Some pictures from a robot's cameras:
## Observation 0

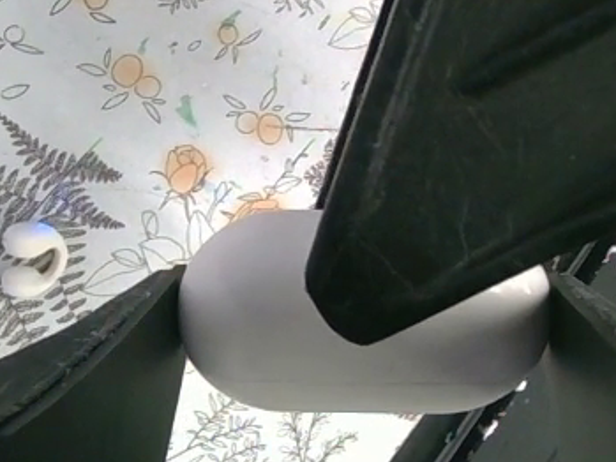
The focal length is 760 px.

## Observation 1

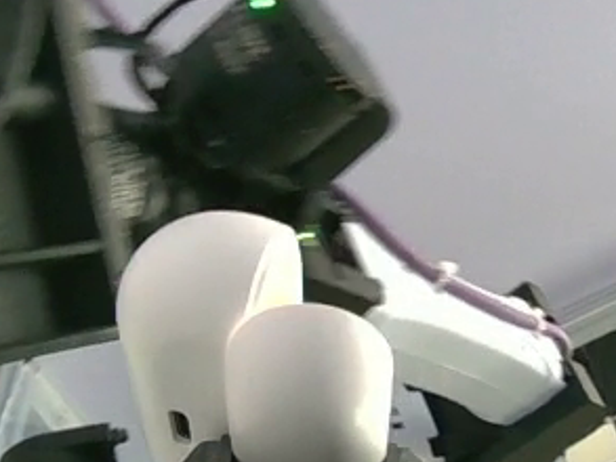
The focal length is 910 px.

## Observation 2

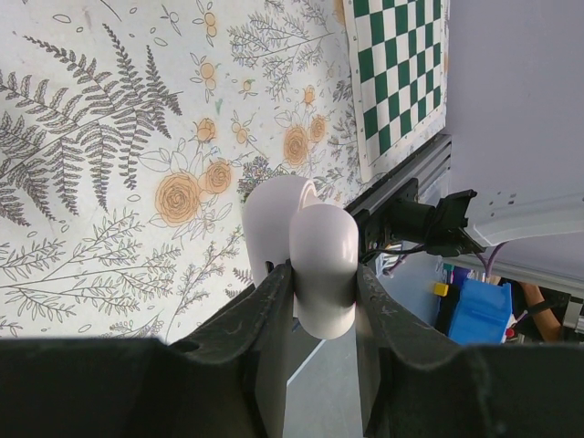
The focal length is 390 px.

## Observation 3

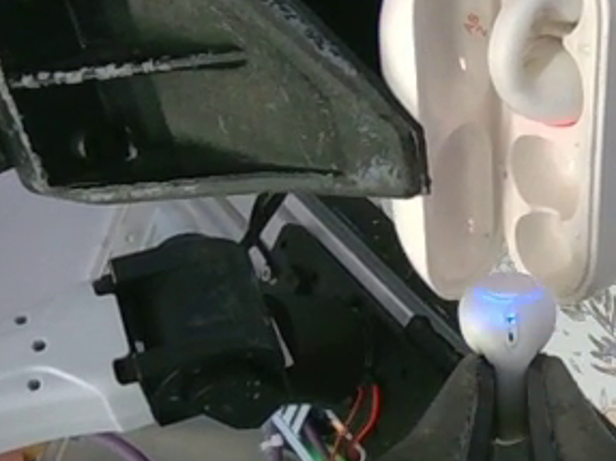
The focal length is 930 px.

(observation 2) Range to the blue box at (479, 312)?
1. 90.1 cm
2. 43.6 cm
1. 90.1 cm
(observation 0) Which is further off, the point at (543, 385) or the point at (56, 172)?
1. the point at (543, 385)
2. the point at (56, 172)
1. the point at (543, 385)
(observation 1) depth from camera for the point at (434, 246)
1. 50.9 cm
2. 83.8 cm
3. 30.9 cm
2. 83.8 cm
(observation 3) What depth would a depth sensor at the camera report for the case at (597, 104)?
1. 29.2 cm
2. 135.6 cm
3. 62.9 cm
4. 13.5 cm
4. 13.5 cm
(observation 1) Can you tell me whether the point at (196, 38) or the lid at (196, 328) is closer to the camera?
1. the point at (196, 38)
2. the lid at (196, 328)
2. the lid at (196, 328)
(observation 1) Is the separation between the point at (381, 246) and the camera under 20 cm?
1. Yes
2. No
2. No
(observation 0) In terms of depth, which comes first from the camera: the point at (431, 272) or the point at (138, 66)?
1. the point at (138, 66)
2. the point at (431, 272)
2. the point at (431, 272)
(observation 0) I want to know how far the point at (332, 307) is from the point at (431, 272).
1.4 cm.
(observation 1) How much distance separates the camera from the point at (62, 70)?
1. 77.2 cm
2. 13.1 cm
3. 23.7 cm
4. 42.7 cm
3. 23.7 cm
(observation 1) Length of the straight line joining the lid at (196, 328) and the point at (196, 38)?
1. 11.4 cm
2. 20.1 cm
2. 20.1 cm
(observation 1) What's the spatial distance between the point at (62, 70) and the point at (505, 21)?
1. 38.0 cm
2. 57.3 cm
2. 57.3 cm
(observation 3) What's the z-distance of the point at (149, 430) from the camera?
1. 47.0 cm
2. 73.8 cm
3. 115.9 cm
2. 73.8 cm
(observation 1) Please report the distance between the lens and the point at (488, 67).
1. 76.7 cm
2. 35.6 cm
1. 76.7 cm
